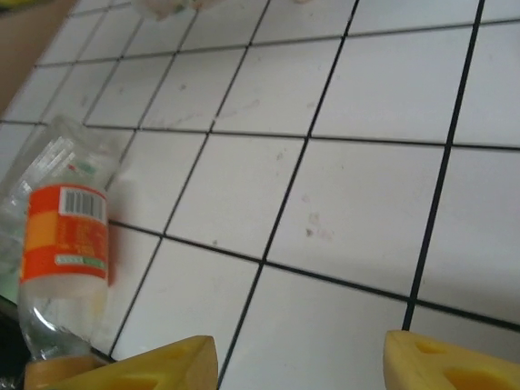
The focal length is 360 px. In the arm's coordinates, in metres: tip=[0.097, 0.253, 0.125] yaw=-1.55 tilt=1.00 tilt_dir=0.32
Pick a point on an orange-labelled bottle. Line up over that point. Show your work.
Orange-labelled bottle: pixel (65, 264)
Going straight down, the gripper lands at: (392, 377)
Offset right in the picture ~ -0.209 m
Offset up in the picture ~ 0.079 m
Picture right, in the arm's axes = (cos(yaw), sin(yaw)) = (cos(-1.55), sin(-1.55)) = (0.021, -1.000)
Picture up, in the arm's axes = (-sin(yaw), cos(yaw)) = (1.000, 0.021)
Move = offset right * picture right + offset up * picture up = -0.209 * (0.021, -1.000) + 0.079 * (1.000, 0.021) = (0.075, 0.211) m
Goal = tip + move = (0.097, 0.253) + (0.075, 0.211) = (0.172, 0.464) m
Distance to move = sqrt(0.075**2 + 0.211**2) = 0.224 m
Already lined up (within 0.02 m)? 0.224 >= 0.02, so no
